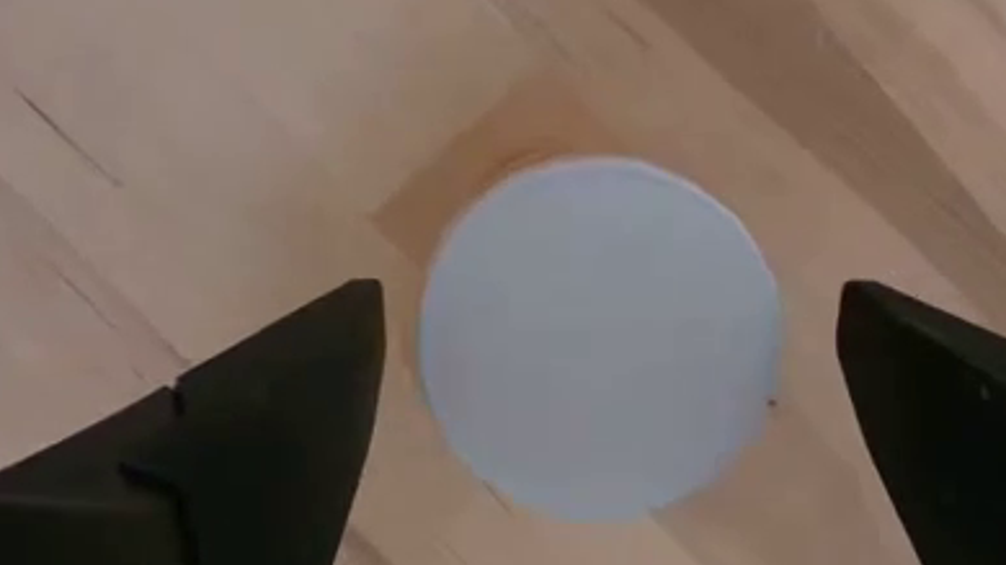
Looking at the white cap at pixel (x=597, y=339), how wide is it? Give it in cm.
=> 4.4 cm.
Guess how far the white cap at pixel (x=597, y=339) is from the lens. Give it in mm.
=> 100 mm.
